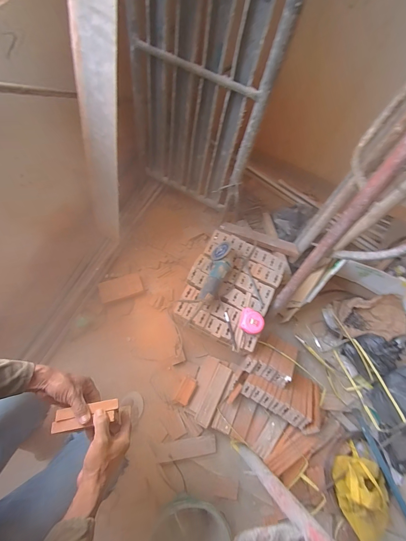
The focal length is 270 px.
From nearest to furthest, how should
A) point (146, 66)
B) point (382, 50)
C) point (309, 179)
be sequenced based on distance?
point (146, 66)
point (382, 50)
point (309, 179)

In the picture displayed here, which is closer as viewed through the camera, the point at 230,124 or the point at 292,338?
the point at 230,124

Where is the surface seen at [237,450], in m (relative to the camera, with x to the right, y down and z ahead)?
(0.138, 0.714, 1.054)

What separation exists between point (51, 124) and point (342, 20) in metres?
1.087

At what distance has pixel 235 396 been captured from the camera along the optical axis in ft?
3.388

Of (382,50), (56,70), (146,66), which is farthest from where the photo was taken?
(382,50)

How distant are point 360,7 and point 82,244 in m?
1.343

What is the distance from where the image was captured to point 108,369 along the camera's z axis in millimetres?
1113

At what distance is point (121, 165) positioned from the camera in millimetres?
1311

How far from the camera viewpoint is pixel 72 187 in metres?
0.960

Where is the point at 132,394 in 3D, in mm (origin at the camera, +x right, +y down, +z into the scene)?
(-286, 507, 1084)

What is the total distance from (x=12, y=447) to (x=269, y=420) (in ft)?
2.749

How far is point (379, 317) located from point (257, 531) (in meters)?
1.065

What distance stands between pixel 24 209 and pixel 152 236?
1.915ft

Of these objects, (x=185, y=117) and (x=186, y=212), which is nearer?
(x=185, y=117)

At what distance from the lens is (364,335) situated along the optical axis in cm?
117.4

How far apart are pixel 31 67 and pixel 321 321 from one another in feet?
4.636

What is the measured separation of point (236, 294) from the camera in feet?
3.522

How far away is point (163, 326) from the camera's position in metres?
1.220

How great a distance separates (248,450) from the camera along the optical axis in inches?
40.24

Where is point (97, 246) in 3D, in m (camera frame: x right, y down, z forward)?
(-0.474, -0.106, 1.197)

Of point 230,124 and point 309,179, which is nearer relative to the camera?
point 230,124

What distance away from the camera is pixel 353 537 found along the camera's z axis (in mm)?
991
